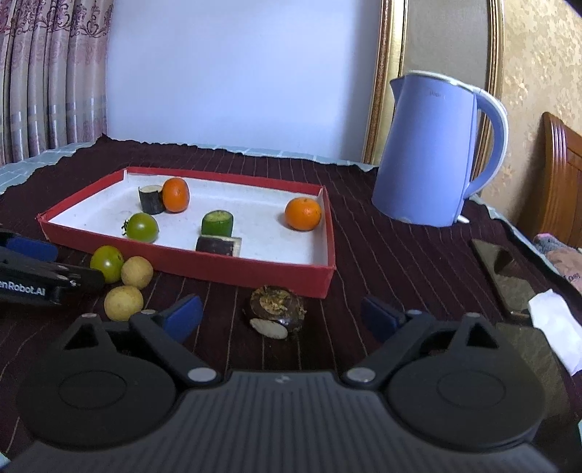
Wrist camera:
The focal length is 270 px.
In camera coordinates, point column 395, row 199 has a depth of 37.6 cm.
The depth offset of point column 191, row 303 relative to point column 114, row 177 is -23.3 cm.
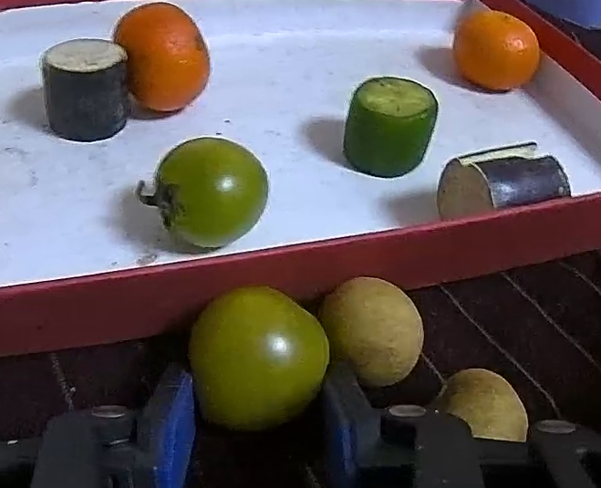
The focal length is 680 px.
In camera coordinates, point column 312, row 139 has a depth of 26.5 cm.
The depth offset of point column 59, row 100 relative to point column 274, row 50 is -8.3 cm.
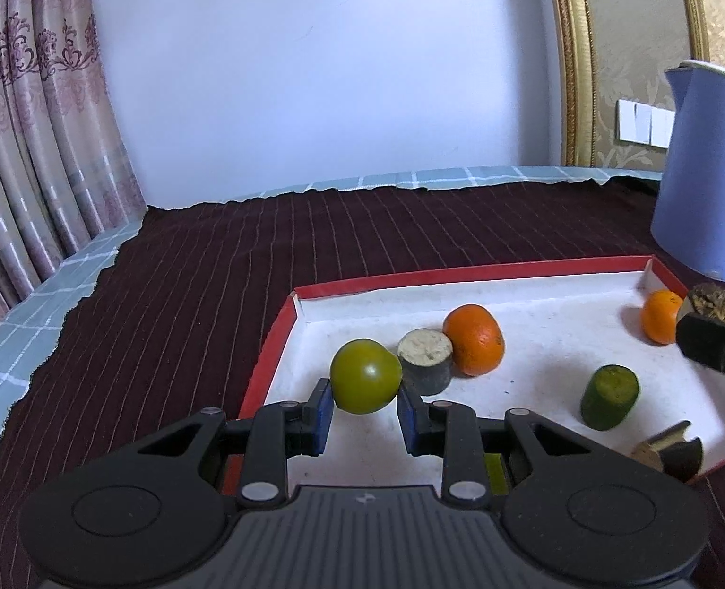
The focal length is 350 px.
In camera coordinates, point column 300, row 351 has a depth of 25.2 cm.
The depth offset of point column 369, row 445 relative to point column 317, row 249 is -19.9 cm.
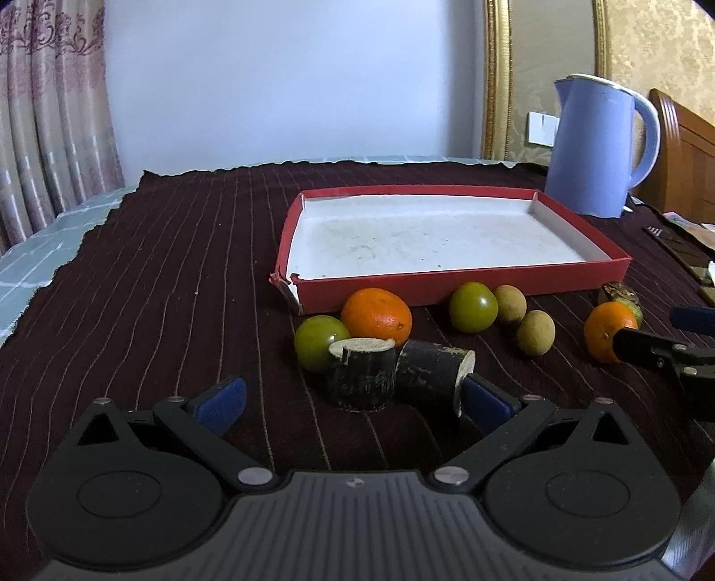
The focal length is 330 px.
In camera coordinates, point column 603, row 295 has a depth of 22.6 cm.
